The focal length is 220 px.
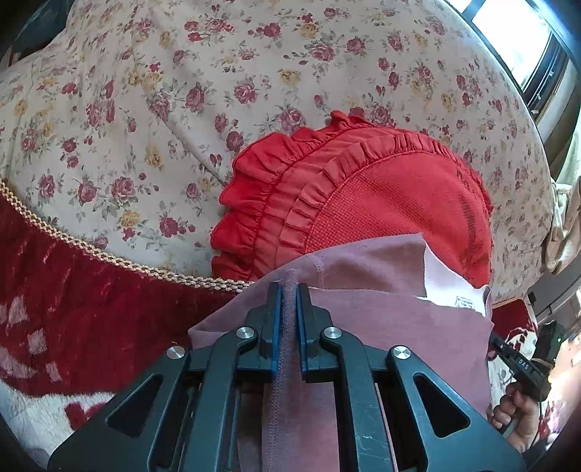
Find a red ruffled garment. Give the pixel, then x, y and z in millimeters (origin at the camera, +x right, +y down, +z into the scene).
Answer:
(363, 189), at (58, -37, 161)

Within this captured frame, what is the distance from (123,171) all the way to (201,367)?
0.805 feet

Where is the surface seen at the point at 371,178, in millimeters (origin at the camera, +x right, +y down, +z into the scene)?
(66, -46, 162)

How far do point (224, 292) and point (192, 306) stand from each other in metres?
0.025

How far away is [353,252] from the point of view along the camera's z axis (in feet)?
0.458

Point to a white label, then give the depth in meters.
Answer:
(450, 287), 0.162 meters

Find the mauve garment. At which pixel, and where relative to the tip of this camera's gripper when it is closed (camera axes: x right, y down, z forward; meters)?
[381,316], offset (0.058, 0.014, -0.007)

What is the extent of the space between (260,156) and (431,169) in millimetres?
156

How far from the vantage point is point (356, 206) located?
158 millimetres

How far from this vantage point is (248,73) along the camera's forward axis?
20.0 centimetres

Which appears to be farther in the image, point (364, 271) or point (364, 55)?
point (364, 55)

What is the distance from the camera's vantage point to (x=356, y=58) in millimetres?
201

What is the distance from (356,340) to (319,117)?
221 mm

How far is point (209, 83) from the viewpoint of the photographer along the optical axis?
0.190 meters

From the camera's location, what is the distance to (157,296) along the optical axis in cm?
13.6

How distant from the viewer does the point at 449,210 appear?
0.165m

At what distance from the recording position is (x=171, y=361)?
0.203 ft

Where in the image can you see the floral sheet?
(145,91)

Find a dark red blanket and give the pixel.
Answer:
(73, 272)

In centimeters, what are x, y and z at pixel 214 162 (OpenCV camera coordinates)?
(-7.5, -7.7, 21.1)

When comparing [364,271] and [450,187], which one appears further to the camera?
[450,187]

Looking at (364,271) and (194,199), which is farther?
(194,199)
